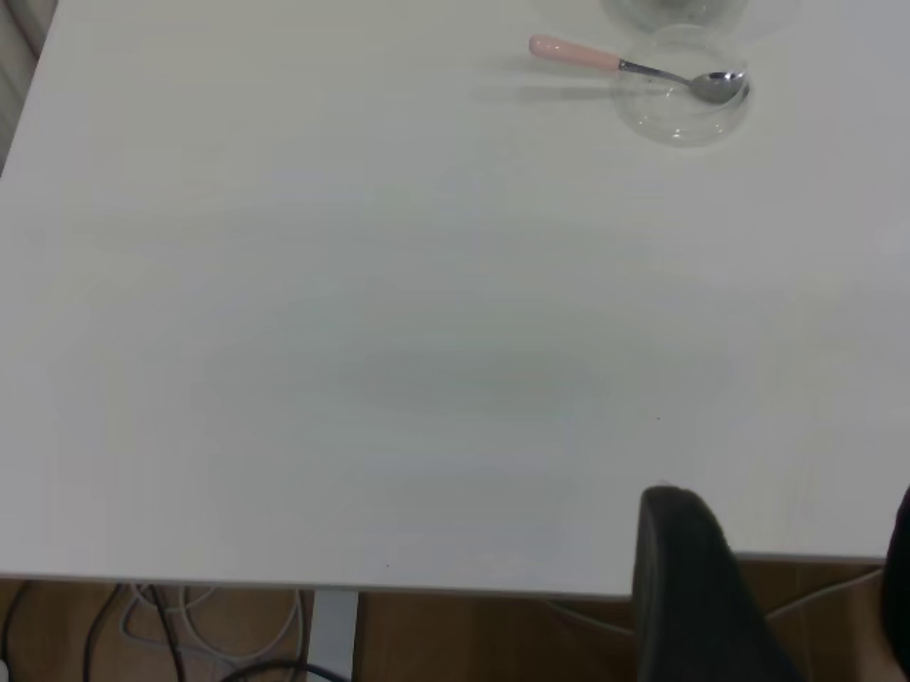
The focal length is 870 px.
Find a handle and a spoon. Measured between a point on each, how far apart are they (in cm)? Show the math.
Handle: pixel (550, 49), depth ≈ 59.9 cm
Spoon: pixel (718, 85), depth ≈ 58.4 cm
Offset in the image plane ≈ 11.4 cm
Depth offset = 59.9 - 58.4 = 1.5 cm
Straight-line distance = √(offset in the image plane² + depth offset²) = √(11.4² + 1.5²) = 11.5 cm
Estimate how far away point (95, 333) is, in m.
0.52
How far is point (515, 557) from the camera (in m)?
0.46
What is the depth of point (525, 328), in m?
0.51
